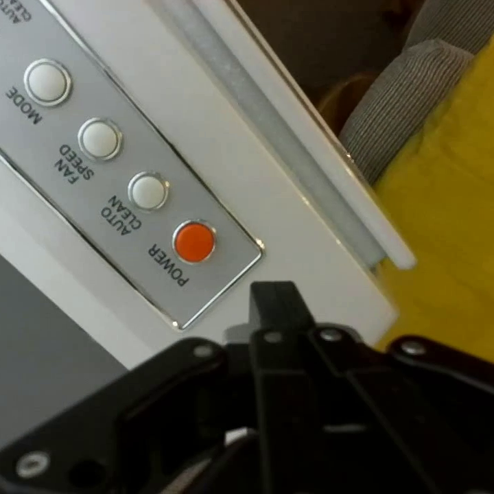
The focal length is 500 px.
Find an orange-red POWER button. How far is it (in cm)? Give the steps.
Position in the image: (193, 241)
Opposite edges: (173, 242), (215, 242)
Apparent size = 215 − 173 = 42 px
Physical size ≈ 1.6 cm
Depth = focal length × physical size / apparent size = 500 × 1.6 / 42 = 19.0 cm
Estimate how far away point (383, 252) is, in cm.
22.9
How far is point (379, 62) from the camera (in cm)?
95.3
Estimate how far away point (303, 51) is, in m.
0.944
